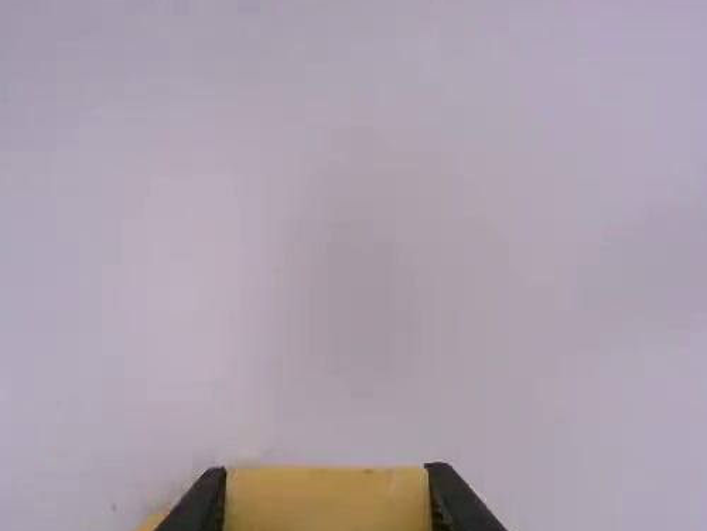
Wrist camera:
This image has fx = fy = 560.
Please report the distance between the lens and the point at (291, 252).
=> 21.9cm
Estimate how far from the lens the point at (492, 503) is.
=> 23.0cm
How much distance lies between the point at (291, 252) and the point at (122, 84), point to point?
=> 9.2cm
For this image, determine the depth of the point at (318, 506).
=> 8.1cm
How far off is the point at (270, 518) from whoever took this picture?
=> 8.0cm
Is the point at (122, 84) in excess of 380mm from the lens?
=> no
